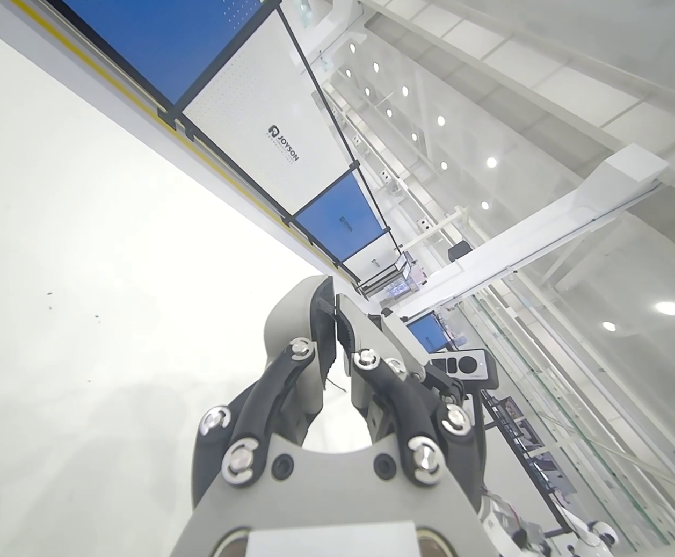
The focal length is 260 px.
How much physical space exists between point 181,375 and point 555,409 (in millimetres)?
6026

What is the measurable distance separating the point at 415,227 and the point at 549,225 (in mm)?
2758

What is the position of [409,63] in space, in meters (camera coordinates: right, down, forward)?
(1.302, -3.877, 4.592)

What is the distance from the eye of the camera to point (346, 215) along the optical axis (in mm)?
2777

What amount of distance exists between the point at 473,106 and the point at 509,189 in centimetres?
137.8

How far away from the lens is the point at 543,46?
284.4cm

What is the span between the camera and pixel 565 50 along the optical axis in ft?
8.68

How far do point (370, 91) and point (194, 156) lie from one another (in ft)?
19.21

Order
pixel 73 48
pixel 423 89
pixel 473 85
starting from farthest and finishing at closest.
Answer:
pixel 423 89 > pixel 473 85 > pixel 73 48

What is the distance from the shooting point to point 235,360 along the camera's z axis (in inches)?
10.54

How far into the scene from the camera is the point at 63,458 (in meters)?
0.12

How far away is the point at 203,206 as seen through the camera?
1.281ft

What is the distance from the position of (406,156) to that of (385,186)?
846mm

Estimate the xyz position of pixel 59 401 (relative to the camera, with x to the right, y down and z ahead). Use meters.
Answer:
(-0.164, 0.071, 0.130)

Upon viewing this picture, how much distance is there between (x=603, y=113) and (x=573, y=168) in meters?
0.73

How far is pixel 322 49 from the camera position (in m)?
5.04

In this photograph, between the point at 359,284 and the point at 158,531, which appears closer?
the point at 158,531

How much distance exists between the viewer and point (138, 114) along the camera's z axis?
1.50 meters

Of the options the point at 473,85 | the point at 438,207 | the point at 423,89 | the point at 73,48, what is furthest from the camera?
the point at 438,207

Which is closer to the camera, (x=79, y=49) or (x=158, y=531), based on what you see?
(x=158, y=531)

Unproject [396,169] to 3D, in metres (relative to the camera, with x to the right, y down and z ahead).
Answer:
(1.364, -2.525, 5.840)

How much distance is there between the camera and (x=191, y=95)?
1655mm

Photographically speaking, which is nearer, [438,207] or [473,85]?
[473,85]
